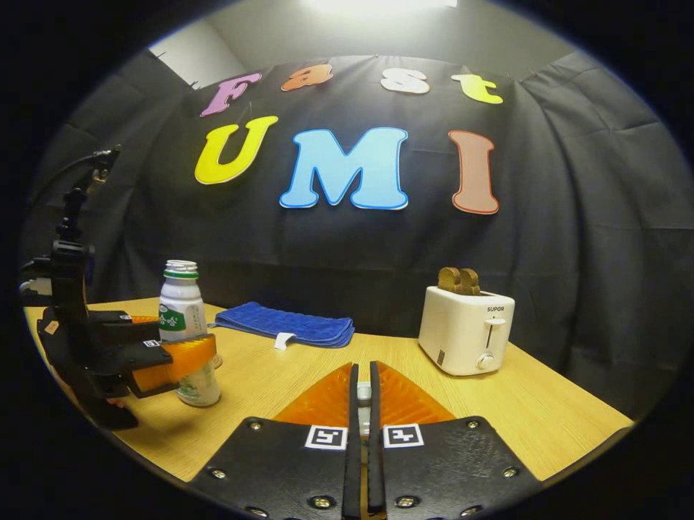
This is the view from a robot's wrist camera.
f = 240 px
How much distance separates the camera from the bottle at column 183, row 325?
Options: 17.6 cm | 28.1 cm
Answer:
17.6 cm
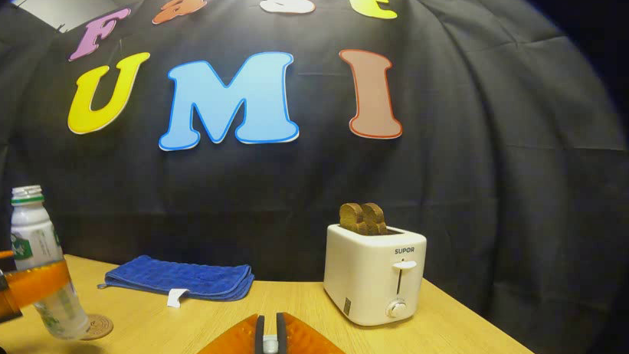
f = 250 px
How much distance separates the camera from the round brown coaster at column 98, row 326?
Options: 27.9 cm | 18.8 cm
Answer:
18.8 cm
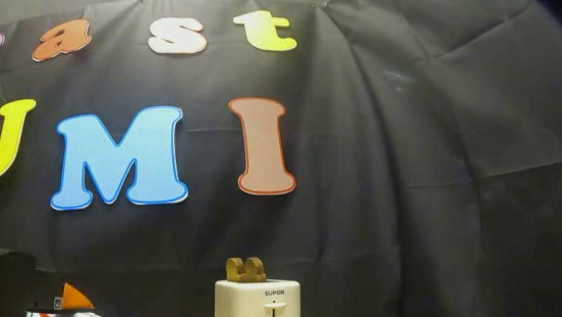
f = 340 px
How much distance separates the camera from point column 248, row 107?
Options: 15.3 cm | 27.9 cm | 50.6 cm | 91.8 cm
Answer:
91.8 cm
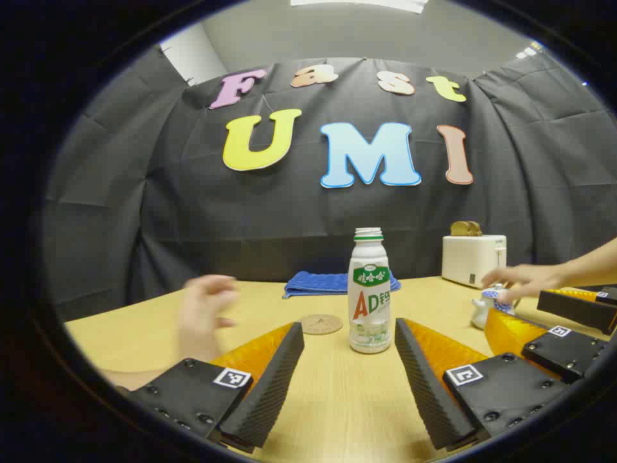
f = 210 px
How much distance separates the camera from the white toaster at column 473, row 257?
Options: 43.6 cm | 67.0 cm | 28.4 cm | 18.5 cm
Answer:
43.6 cm
